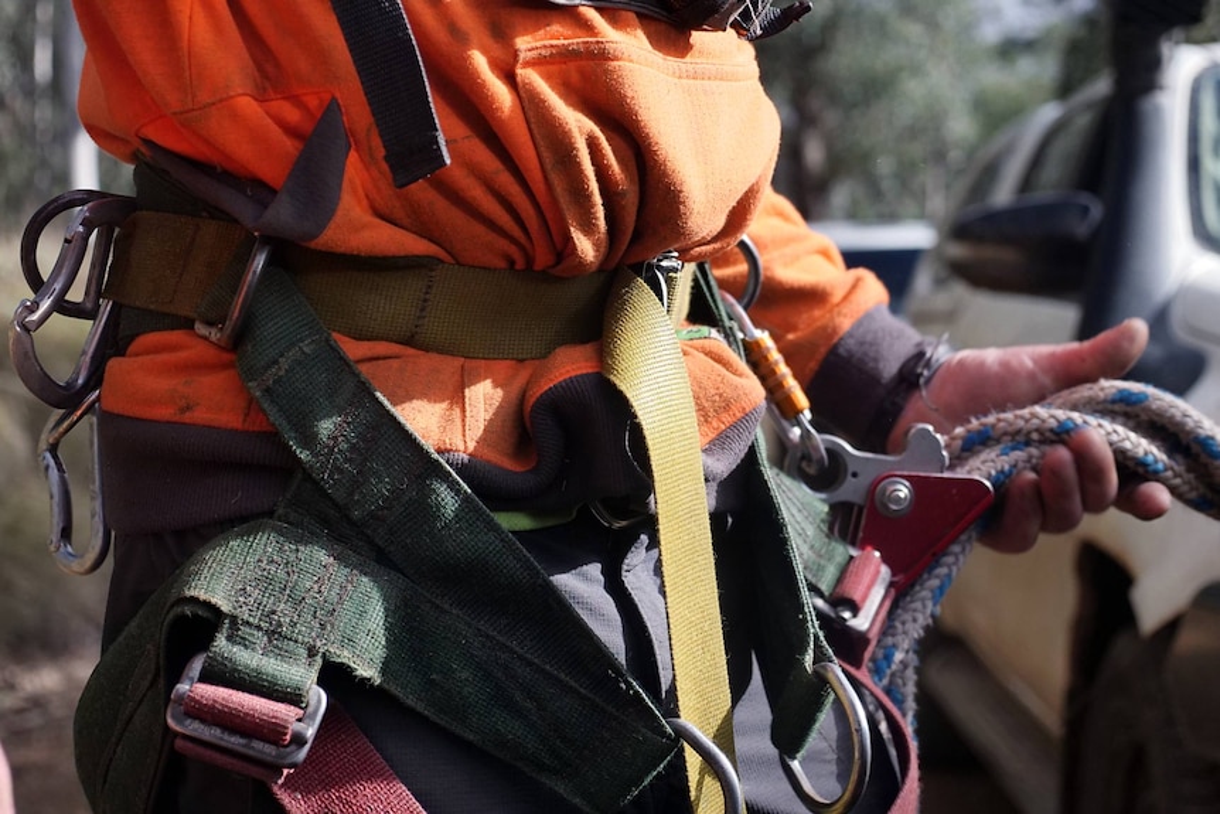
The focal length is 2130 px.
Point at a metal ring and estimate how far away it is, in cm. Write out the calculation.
Location: (753, 271)
Opposite edges: (747, 235), (752, 305)
Span in the image = sqrt((752 - 747)**2 + (305 - 235)**2) = 70 px
Actual span ~ 4.3 cm
Distance from the camera = focal length * actual span / span in the image = 2130 * 4.3 / 70 = 130.8 cm
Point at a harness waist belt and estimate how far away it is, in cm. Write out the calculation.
Location: (358, 290)
Opposite edges: (116, 261), (600, 324)
Span in the image = sqrt((600 - 116)**2 + (324 - 261)**2) = 488 px
Actual span ~ 24.9 cm
Distance from the camera = focal length * actual span / span in the image = 2130 * 24.9 / 488 = 108.7 cm
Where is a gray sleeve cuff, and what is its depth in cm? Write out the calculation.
Location: (871, 377)
Opposite edges: (837, 433), (905, 323)
Span in the image = sqrt((905 - 837)**2 + (433 - 323)**2) = 129 px
Actual span ~ 8.7 cm
Distance from the camera = focal length * actual span / span in the image = 2130 * 8.7 / 129 = 143.7 cm
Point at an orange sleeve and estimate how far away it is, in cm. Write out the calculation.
Location: (800, 286)
Opposite edges: (757, 214), (834, 344)
Span in the image = sqrt((834 - 757)**2 + (344 - 214)**2) = 151 px
Actual span ~ 9.9 cm
Distance from the camera = focal length * actual span / span in the image = 2130 * 9.9 / 151 = 139.6 cm
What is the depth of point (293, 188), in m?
1.041
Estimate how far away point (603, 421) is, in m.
1.085
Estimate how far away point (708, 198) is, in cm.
110.7
